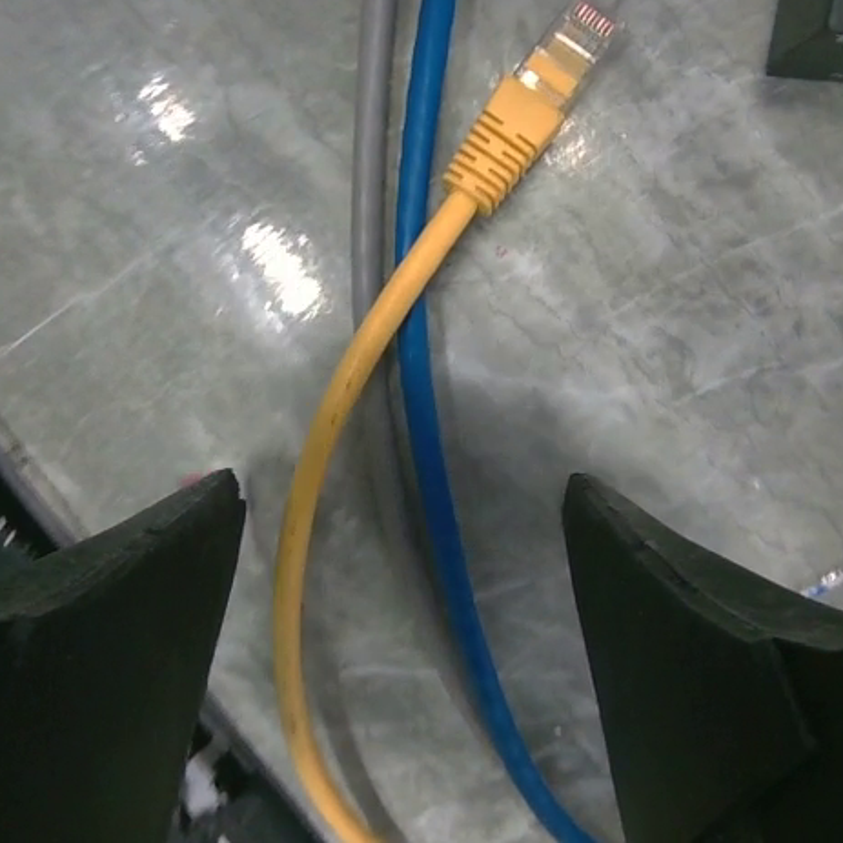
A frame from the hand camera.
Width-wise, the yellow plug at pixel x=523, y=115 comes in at 1.3 cm.
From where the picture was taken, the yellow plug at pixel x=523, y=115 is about 12.7 cm away.
